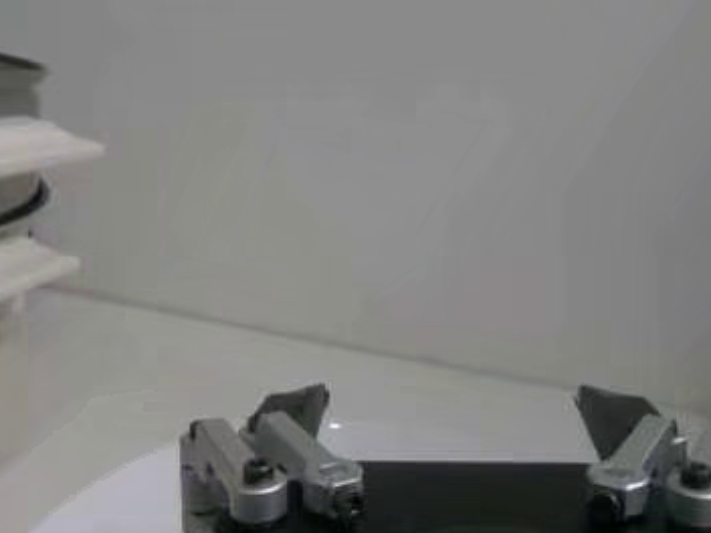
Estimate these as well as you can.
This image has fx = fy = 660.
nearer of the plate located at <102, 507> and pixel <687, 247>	plate located at <102, 507>
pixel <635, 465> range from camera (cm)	15
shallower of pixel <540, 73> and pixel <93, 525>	pixel <93, 525>
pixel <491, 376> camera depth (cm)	59
